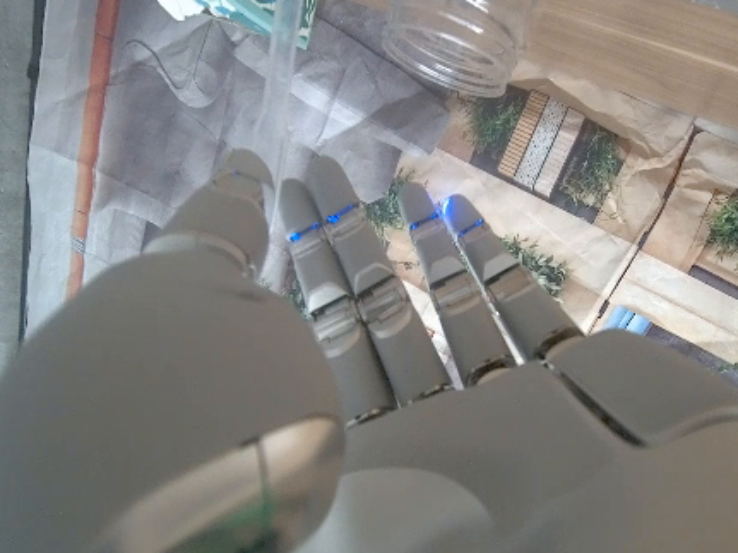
How much distance separates the camera from the point at (28, 12)?
82 centimetres or so.
Let me know the depth of the point at (367, 112).
I'd say 67 centimetres.
Is the point at (716, 334) farther from the camera than the point at (88, 243), or is it the other way around?
The point at (88, 243) is further.
what's the real distance the point at (38, 249) to the point at (314, 141)
I'd say 66 centimetres.
